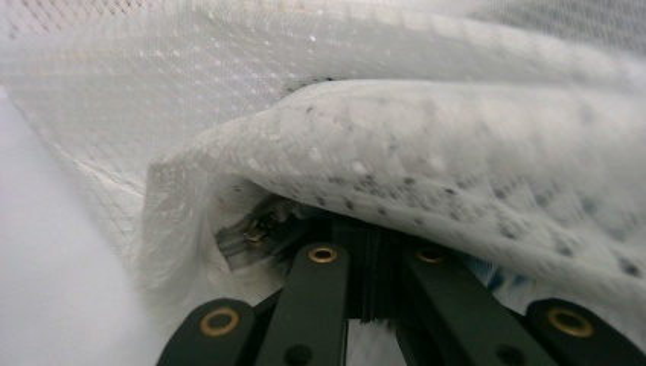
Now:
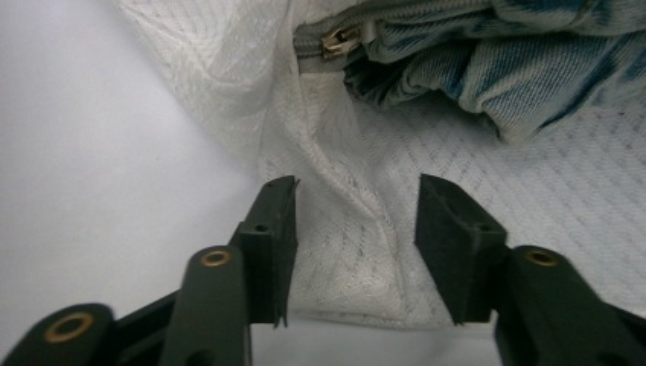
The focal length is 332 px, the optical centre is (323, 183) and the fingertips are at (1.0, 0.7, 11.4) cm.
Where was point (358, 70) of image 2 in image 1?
[288, 255]
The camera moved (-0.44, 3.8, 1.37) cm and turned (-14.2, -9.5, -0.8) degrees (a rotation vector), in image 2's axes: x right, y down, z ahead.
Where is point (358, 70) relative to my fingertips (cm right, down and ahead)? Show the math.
In image 1: (288, 255)
Lens distortion: small
With the camera's turn undone = (288, 255) rotated by (14.2, 9.5, 0.8) degrees = (343, 171)
Disparity in y = 171 - 70 = 101 px
Pixels from centre = 171 - 183 = -12 px
Depth = (focal length * move down - pixels from centre * move ahead) / disparity = (332 * 3.8 - (-12) * 1.37) / 101 = (1261.6 - (-16.44)) / 101 = 1278.04 / 101 = 12.7 cm
Right of the camera = (x - centre x) * depth / focal length = (358 - 323) * 12.7 / 332 = 1.3 cm
Down from the camera = (y - centre y) * depth / focal length = (70 - 183) * 12.7 / 332 = -4.3 cm
Offset = (right, down, depth) - fingertips = (1.3, -4.3, 12.7) - (1.0, 0.7, 11.4) = (0.3, -5.0, 1.3) cm
If I closed now, would that point be between the fingertips? no
